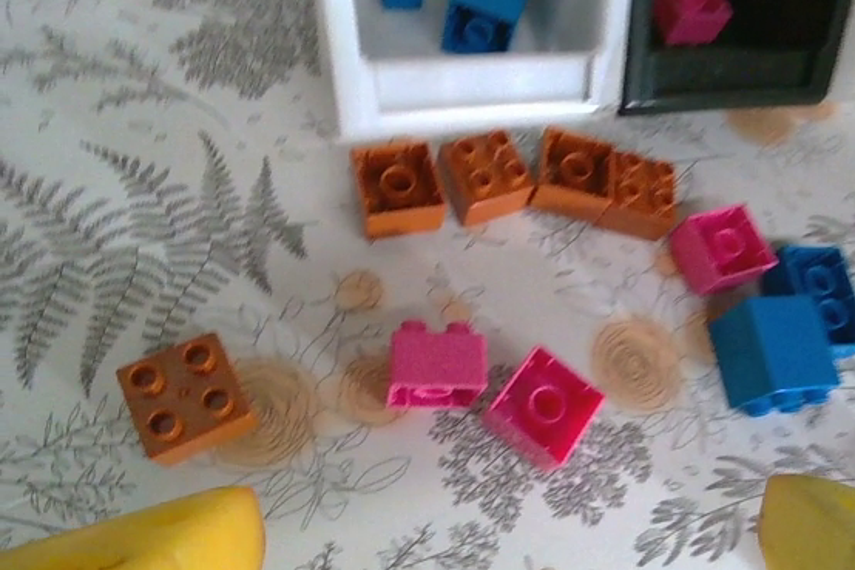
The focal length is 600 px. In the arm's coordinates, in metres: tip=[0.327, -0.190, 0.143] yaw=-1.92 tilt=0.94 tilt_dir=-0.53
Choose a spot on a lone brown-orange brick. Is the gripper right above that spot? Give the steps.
Lone brown-orange brick: pixel (182, 394)
Where the gripper would land: (419, 556)
Gap right in the picture ≈ -0.080 m
Gap up in the picture ≈ 0.044 m
Picture right, in the arm's axes = (cos(yaw), sin(yaw)) = (cos(-1.92), sin(-1.92)) = (-0.342, -0.940)
Picture up, in the arm's axes = (-sin(yaw), cos(yaw)) = (0.940, -0.342)
Move = gap right × picture right + gap up × picture up = -0.080 × (-0.342, -0.940) + 0.044 × (0.940, -0.342) = (0.069, 0.060) m
New position = tip + move = (0.327, -0.190) + (0.069, 0.060) = (0.396, -0.130) m
Length of the move = √(0.069² + 0.060²) = 0.091 m
Lined up (within 0.02 m)? 0.091 ≥ 0.02, so no
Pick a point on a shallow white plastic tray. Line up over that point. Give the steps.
Shallow white plastic tray: pixel (463, 82)
Where the gripper would land: (419, 556)
Gap right in the picture ≈ 0.003 m
Gap up in the picture ≈ 0.170 m
Picture right, in the arm's axes = (cos(yaw), sin(yaw)) = (cos(-1.92), sin(-1.92)) = (-0.342, -0.940)
Picture up, in the arm's axes = (-sin(yaw), cos(yaw)) = (0.940, -0.342)
Move = gap right × picture right + gap up × picture up = 0.003 × (-0.342, -0.940) + 0.170 × (0.940, -0.342) = (0.159, -0.061) m
New position = tip + move = (0.327, -0.190) + (0.159, -0.061) = (0.486, -0.251) m
Length of the move = √(0.159² + (-0.061)²) = 0.170 m
Lined up before the move (within 0.02 m)? 0.170 ≥ 0.02, so no
